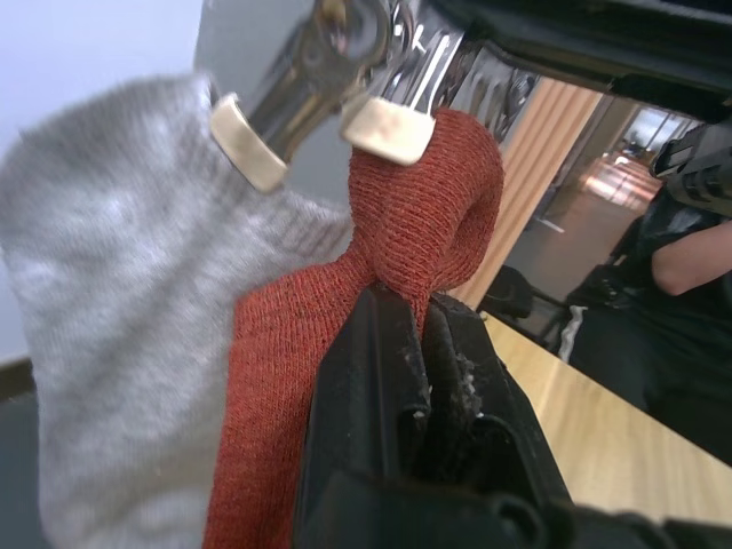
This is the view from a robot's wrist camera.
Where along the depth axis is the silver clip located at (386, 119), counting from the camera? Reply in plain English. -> Around 3.6 inches.
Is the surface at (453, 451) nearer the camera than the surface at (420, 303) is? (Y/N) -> Y.
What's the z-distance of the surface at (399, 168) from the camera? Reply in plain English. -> Somewhere near 3.6 inches.
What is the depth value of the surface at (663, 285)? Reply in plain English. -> 36.2 inches, roughly.
